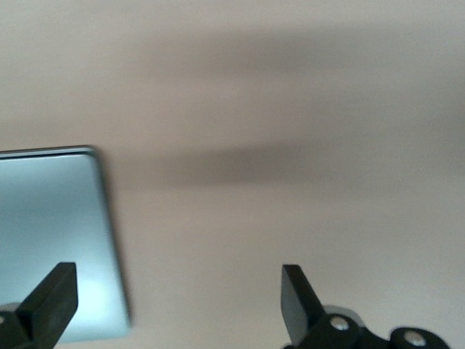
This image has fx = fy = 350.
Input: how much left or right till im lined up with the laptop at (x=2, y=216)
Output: Left by 15.8 cm.
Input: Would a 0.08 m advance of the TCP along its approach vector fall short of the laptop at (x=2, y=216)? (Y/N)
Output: Y.
